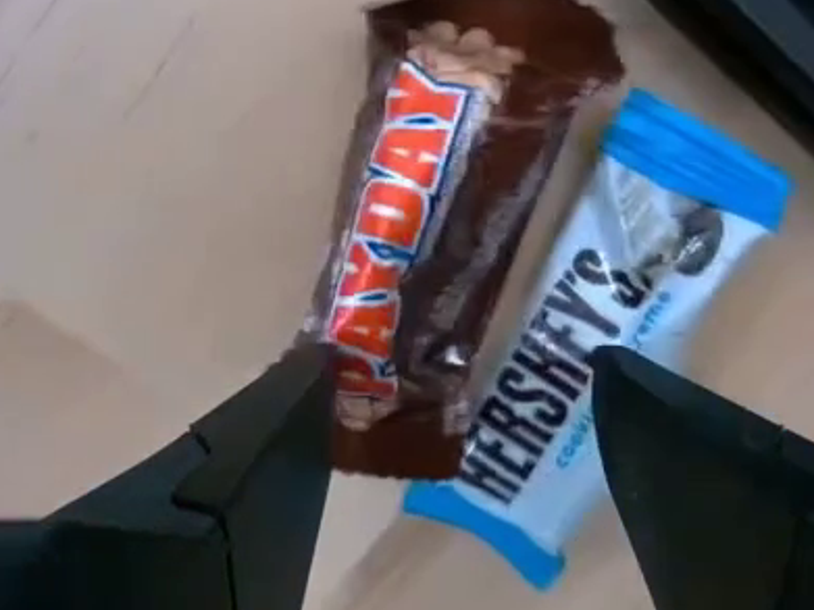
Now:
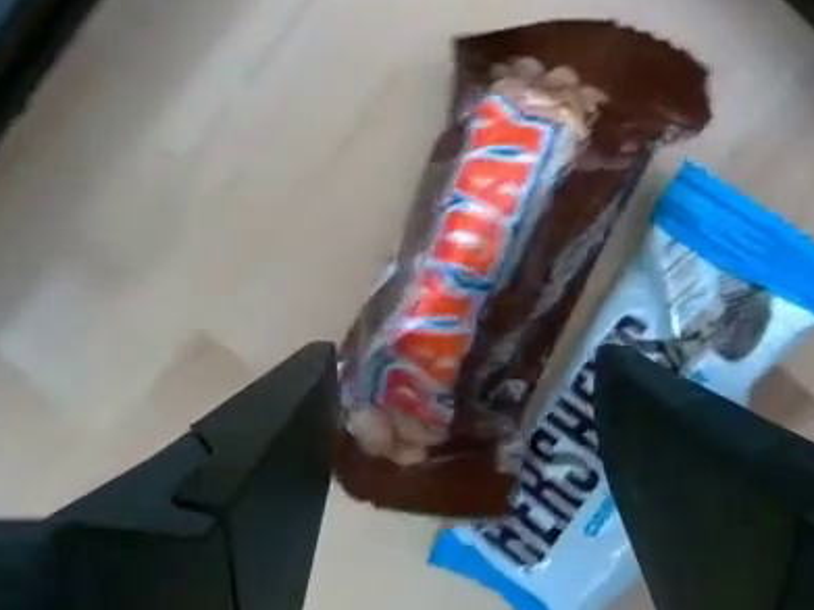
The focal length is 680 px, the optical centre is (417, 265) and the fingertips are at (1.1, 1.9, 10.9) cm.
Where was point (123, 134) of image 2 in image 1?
out of view
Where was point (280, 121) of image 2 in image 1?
[76, 73]
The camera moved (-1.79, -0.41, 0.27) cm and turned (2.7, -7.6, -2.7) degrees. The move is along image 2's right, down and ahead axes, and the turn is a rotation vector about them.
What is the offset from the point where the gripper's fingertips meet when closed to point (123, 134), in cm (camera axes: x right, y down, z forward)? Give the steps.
Same point in image 1: out of view, so can't triangulate
Estimated depth ≈ 13.0 cm
Right of the camera = (x - centre x) * depth / focal length = (123 - 417) * 13.0 / 680 = -5.6 cm
Down from the camera = (y - centre y) * depth / focal length = (134 - 265) * 13.0 / 680 = -2.5 cm
From the fingertips = (right, down, depth) - fingertips = (-5.6, -2.5, 13.0) - (1.1, 1.9, 10.9) = (-6.7, -4.4, 2.1) cm
Between the fingers? no
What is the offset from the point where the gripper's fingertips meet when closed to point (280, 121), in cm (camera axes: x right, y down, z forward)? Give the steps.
Same point in image 1: (76, 73)
Lens distortion: small
Without the rotation = (76, 73) rotated by (-2.7, 7.6, 2.7) degrees = (194, 104)
Shift in x = 194 - 280 = -86 px
Pixels from centre = 194 - 417 = -223 px
Depth = (focal length * move right - pixels from centre * move ahead) / shift = (680 * (-1.79) - (-223) * 0.27) / (-86) = (-1217.2 - (-60.21)) / (-86) = -1156.99 / (-86) = 13.5 cm
Right of the camera = (x - centre x) * depth / focal length = (280 - 417) * 13.5 / 680 = -2.7 cm
Down from the camera = (y - centre y) * depth / focal length = (121 - 265) * 13.5 / 680 = -2.9 cm
From the fingertips = (right, down, depth) - fingertips = (-2.7, -2.9, 13.5) - (1.1, 1.9, 10.9) = (-3.8, -4.8, 2.6) cm
Between the fingers? no
